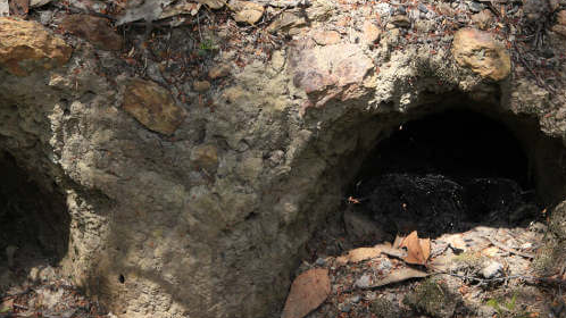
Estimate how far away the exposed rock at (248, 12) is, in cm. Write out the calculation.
Edges: (229, 8), (265, 8)
Physical size ≈ 15.1 cm
Size in the image = 265 - 229 = 36 px
Focal length ≈ 730 px
Depth = focal length · physical size / size in the image = 730 · 15.1 / 36 = 306.2 cm
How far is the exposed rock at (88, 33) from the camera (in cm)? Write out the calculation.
Edges: (64, 16), (122, 47)
Physical size ≈ 27.4 cm
Size in the image = √((122 - 64)² + (47 - 16)²) = 66 px
Depth = focal length · physical size / size in the image = 730 · 27.4 / 66 = 303.1 cm
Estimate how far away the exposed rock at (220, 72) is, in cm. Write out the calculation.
Edges: (207, 76), (231, 67)
Physical size ≈ 10.3 cm
Size in the image = √((231 - 207)² + (76 - 67)²) = 26 px
Depth = focal length · physical size / size in the image = 730 · 10.3 / 26 = 289.2 cm
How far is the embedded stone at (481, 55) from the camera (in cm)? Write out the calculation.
Edges: (453, 37), (511, 70)
Physical size ≈ 28.1 cm
Size in the image = √((511 - 453)² + (70 - 37)²) = 67 px
Depth = focal length · physical size / size in the image = 730 · 28.1 / 67 = 306.2 cm
